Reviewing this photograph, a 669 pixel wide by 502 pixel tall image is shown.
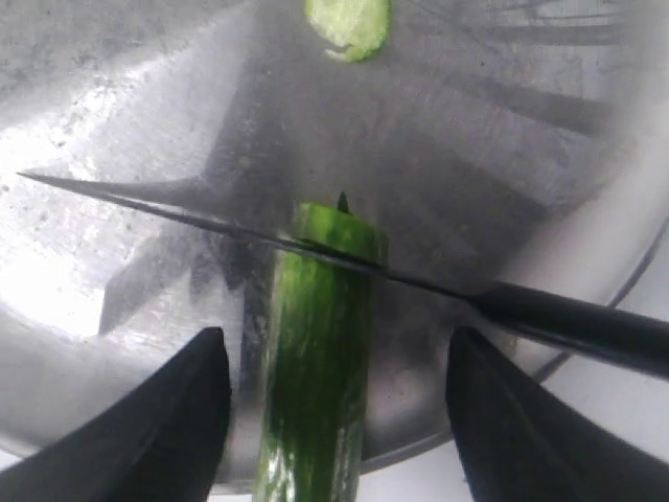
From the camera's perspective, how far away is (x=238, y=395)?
135 mm

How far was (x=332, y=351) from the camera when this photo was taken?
11.2 centimetres

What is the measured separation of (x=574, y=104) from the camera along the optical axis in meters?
0.147

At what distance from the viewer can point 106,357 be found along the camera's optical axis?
0.132m

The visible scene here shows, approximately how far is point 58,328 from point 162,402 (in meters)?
0.061

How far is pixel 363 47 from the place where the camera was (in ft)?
0.442

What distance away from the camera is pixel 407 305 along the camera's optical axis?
0.466 ft

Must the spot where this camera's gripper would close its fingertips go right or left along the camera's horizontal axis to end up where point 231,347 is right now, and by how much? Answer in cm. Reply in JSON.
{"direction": "left", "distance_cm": 2.8}

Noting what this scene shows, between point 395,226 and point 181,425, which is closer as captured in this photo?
point 181,425

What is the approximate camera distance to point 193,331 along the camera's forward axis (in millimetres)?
135

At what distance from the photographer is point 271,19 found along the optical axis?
0.436 feet

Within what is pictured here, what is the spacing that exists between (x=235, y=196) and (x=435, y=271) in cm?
5.8

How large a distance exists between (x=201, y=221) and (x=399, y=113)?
6.0 centimetres

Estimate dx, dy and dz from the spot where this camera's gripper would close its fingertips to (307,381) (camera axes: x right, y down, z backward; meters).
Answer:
(-0.007, 0.001, 0.009)

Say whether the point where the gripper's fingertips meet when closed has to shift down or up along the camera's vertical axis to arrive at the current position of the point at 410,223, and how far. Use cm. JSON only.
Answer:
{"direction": "up", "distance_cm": 3.3}

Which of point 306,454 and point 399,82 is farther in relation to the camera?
point 399,82

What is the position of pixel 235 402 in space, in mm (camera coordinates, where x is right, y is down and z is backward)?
(-25, 45, -135)

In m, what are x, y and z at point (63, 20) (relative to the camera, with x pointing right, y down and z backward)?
(-0.065, -0.050, -0.126)

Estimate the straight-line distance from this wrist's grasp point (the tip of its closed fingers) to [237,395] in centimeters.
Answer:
3.3

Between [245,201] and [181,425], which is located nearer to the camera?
[181,425]

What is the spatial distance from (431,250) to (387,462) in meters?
0.060

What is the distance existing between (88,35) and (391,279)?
9.6cm

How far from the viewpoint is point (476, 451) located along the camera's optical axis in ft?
0.334

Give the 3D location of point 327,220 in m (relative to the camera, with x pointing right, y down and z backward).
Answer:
(-0.001, -0.002, -0.117)

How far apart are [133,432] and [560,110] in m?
0.133
